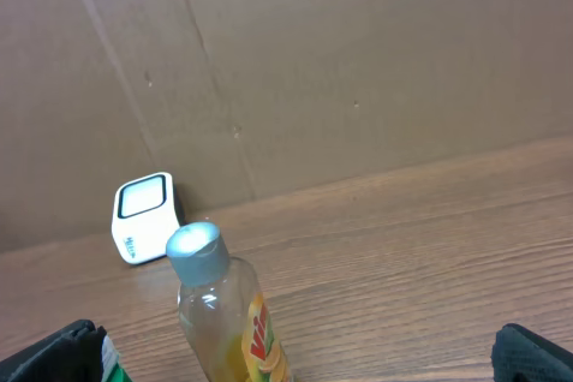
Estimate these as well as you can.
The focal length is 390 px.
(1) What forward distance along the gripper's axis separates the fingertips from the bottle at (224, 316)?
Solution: 9.9 cm
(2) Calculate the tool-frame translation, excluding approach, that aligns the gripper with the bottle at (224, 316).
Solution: 4.8 cm left, 8.0 cm down
